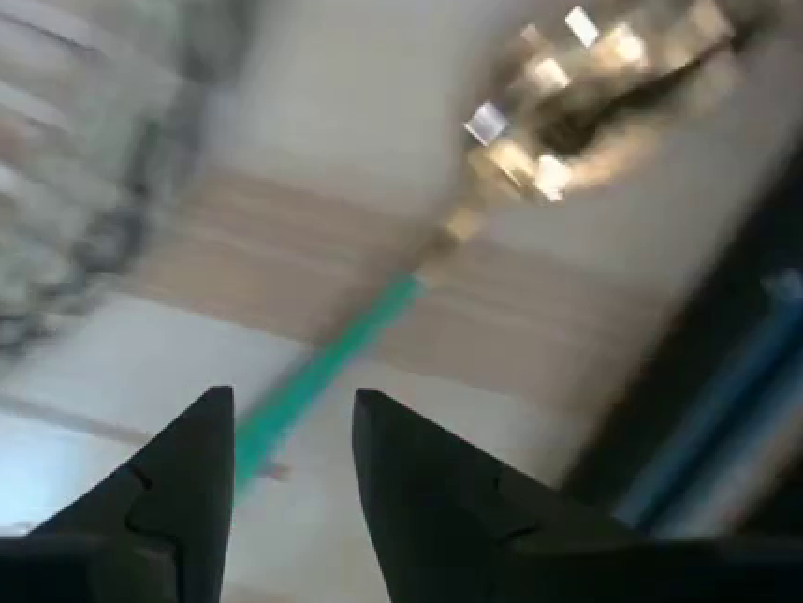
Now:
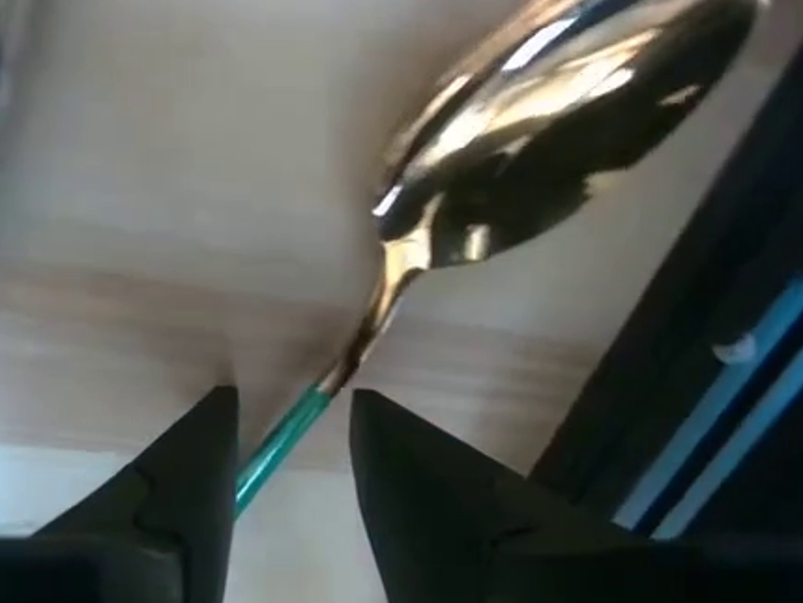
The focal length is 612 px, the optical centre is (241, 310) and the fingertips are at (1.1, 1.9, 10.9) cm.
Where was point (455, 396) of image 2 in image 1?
[528, 318]
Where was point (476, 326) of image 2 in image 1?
[550, 257]
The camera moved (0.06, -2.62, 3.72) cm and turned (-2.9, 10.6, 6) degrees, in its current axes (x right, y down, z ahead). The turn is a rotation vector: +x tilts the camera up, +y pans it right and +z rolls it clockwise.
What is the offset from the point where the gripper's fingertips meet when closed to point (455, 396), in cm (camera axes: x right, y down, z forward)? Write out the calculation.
In image 1: (528, 318)
Lens distortion: small
With the camera's turn undone = (528, 318) rotated by (2.9, -10.6, -6) degrees = (398, 265)
Shift in y = 265 − 396 = -131 px
Pixels from centre = 265 − 310 = -45 px
Depth = (focal length × move down − pixels from centre × move ahead) / shift = (612 × (-2.62) − (-45) × 3.72) / (-131) = (-1603.44 − (-167.4)) / (-131) = -1436.04 / (-131) = 11.0 cm
Right of the camera = (x − centre x) × depth / focal length = (455 − 241) × 11.0 / 612 = 3.8 cm
Down from the camera = (y − centre y) × depth / focal length = (396 − 310) × 11.0 / 612 = 1.5 cm
From the fingertips = (right, down, depth) − fingertips = (3.8, 1.5, 11.0) − (1.1, 1.9, 10.9) = (2.7, -0.4, 0.1) cm
Between the fingers? maybe
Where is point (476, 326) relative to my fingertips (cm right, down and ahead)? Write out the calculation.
In image 1: (550, 257)
Lens distortion: small
With the camera's turn undone = (550, 257) rotated by (2.9, -10.6, -6) degrees = (412, 206)
Shift in y = 206 − 326 = -120 px
Pixels from centre = 206 − 310 = -104 px
Depth = (focal length × move down − pixels from centre × move ahead) / shift = (612 × (-2.62) − (-104) × 3.72) / (-120) = (-1603.44 − (-386.88)) / (-120) = -1216.56 / (-120) = 10.1 cm
Right of the camera = (x − centre x) × depth / focal length = (476 − 241) × 10.1 / 612 = 3.9 cm
Down from the camera = (y − centre y) × depth / focal length = (326 − 310) × 10.1 / 612 = 0.3 cm
From the fingertips = (right, down, depth) − fingertips = (3.9, 0.3, 10.1) − (1.1, 1.9, 10.9) = (2.8, -1.6, -0.8) cm
Between the fingers? maybe
